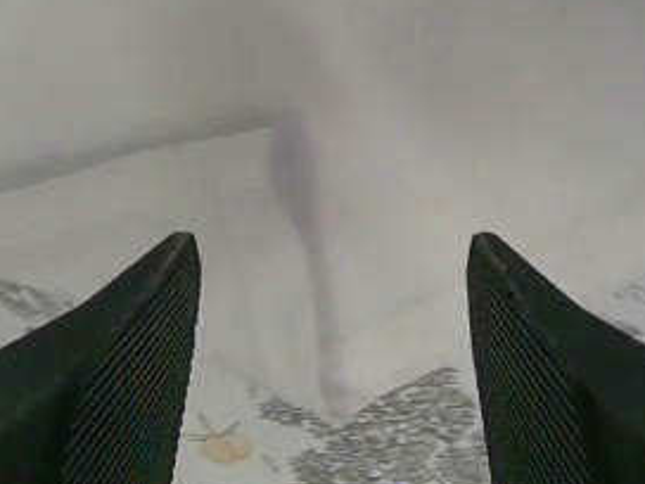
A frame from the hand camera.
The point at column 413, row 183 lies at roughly 8.8 inches from the camera.
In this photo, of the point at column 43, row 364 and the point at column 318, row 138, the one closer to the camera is the point at column 43, row 364.
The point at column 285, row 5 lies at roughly 8.0 inches from the camera.
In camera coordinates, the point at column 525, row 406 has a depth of 4.1 inches.
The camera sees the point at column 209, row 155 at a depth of 9.0 inches.
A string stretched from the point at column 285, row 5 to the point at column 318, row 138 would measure 1.3 inches.
